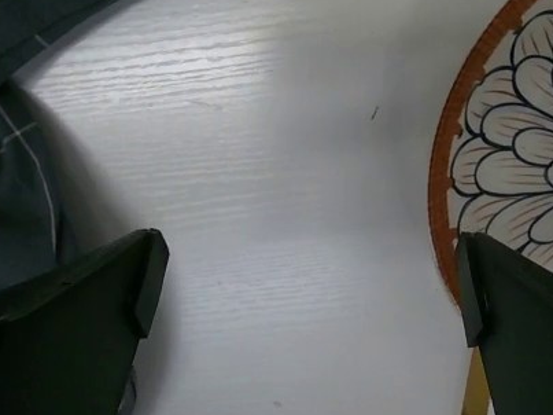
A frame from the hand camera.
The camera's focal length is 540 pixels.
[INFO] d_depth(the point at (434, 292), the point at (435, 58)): 3.7 cm
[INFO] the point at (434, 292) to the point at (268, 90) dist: 12.1 cm
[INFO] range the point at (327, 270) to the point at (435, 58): 10.7 cm
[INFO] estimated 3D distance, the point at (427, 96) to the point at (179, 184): 11.6 cm
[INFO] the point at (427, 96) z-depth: 22.0 cm
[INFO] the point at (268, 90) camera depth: 22.7 cm
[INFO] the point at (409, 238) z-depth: 24.4 cm
